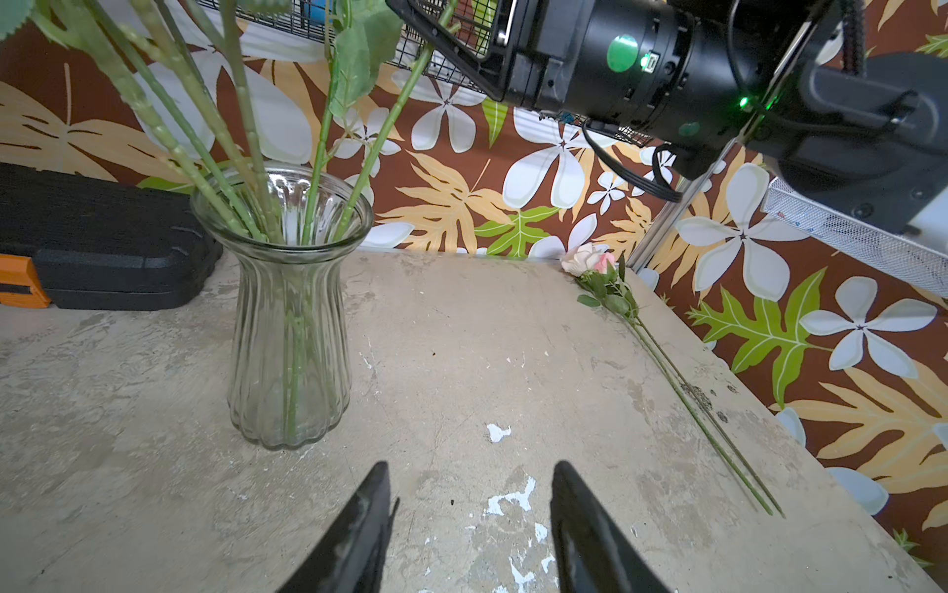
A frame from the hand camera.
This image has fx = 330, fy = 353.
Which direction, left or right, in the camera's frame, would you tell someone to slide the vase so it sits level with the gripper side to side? Right
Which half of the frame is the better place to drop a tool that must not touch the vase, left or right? Right
